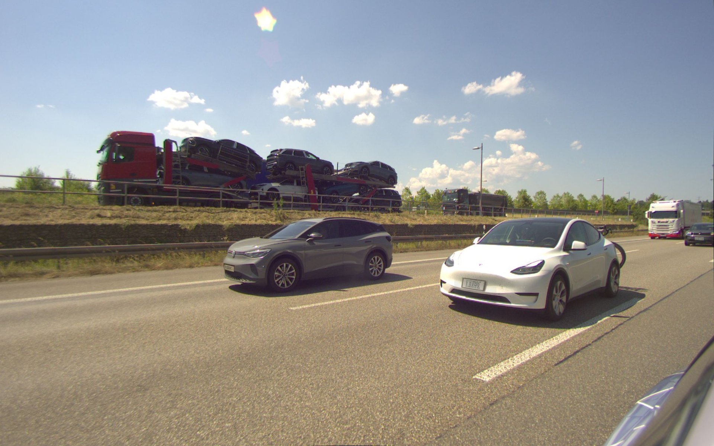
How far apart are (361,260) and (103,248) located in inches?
303

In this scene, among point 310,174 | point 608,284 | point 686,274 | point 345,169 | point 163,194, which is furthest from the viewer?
point 345,169

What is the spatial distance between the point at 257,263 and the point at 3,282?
631 cm

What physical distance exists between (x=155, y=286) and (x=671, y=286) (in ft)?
39.0

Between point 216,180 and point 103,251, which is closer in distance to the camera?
point 103,251

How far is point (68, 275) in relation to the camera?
32.3ft

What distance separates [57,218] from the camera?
1298cm

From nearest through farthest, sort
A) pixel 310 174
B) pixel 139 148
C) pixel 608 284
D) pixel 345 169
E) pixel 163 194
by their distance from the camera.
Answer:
pixel 608 284
pixel 163 194
pixel 139 148
pixel 310 174
pixel 345 169

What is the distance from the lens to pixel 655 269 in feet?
38.4

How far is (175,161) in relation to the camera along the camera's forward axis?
18641 millimetres

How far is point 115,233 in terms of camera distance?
13713 mm

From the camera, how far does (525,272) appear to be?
5641 mm

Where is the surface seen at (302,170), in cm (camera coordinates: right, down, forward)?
(-318, -296, 2346)

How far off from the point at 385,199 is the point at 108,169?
18.0 metres

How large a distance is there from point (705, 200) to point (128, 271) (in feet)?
191

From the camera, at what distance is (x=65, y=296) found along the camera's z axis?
7.27 m

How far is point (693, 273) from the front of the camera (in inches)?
423

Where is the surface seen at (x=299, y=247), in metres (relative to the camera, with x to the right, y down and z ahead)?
(-1.17, 0.61, 8.18)

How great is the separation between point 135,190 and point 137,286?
36.5ft

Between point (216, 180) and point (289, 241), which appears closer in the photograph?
point (289, 241)

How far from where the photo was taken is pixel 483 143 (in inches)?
1292

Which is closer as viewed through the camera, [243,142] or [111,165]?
[111,165]

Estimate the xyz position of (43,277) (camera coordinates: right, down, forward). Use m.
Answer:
(-7.92, 1.46, 9.46)
